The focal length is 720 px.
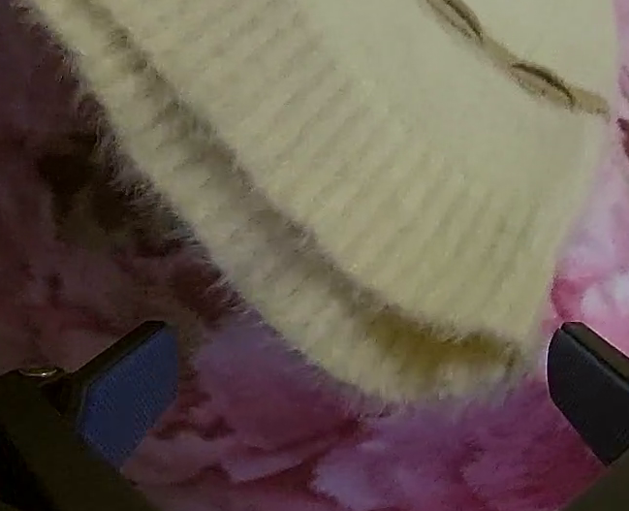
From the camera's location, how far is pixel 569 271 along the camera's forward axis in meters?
0.20

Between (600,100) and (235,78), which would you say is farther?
(600,100)

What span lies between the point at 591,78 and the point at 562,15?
37 millimetres

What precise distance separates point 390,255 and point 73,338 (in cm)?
11.4

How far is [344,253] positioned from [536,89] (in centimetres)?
12.0

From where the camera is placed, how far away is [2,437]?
0.265 ft

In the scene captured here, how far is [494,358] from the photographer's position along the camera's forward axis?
0.592 feet

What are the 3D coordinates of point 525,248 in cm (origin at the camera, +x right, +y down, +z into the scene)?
(5.8, -0.1, 19.5)

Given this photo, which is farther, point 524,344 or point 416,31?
point 416,31

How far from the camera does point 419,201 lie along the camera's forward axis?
181 mm

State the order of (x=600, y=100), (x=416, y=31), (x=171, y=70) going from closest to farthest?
(x=171, y=70), (x=416, y=31), (x=600, y=100)

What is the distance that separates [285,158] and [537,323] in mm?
79

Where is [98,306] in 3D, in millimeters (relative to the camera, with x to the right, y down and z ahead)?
(-66, 17, 216)

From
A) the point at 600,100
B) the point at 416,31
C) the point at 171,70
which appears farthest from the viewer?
the point at 600,100

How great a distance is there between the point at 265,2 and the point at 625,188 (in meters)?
0.16

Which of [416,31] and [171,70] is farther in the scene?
[416,31]

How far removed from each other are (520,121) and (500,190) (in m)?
0.04

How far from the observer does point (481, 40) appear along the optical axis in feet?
0.77

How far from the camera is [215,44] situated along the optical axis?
164 millimetres

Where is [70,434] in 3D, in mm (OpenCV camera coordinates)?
(-29, 22, 81)

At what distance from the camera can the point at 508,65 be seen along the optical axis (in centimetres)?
23.9

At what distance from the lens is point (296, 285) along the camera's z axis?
164 mm

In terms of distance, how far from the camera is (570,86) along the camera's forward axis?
0.26m
